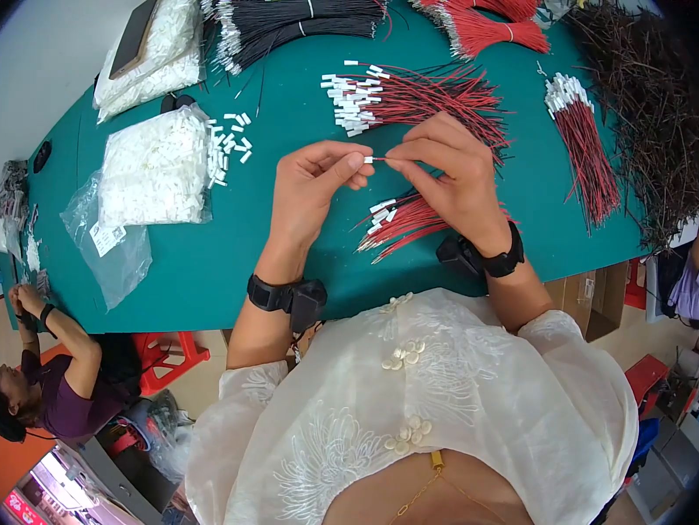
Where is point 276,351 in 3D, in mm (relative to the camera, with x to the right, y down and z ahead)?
(-93, 115, 325)

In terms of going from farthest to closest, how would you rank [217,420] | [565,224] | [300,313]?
1. [565,224]
2. [300,313]
3. [217,420]

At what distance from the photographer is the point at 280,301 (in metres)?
0.291

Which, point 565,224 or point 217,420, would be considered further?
point 565,224

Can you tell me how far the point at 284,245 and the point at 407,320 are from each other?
141 millimetres

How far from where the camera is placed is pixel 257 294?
0.281m

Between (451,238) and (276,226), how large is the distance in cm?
19.1

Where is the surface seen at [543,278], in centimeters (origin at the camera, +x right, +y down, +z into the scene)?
(31.7, 2.4, 35.5)

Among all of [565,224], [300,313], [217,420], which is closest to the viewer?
[217,420]

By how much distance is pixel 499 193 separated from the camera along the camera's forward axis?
1.102 feet

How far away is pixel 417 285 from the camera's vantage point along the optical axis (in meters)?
0.364

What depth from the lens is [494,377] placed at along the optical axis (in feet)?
0.608

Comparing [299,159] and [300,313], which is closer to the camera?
[299,159]

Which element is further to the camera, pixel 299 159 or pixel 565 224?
pixel 565 224

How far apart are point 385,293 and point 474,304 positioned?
5.19 inches

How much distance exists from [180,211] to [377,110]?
29.7cm

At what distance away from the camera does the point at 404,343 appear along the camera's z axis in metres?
0.236

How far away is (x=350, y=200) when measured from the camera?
340 mm

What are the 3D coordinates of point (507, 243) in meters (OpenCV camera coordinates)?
(0.161, -0.020, 0.239)

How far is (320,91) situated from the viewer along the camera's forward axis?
313 mm

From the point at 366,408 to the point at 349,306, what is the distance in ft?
0.610

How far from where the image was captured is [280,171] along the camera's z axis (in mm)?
243

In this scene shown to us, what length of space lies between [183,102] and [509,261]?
510 millimetres
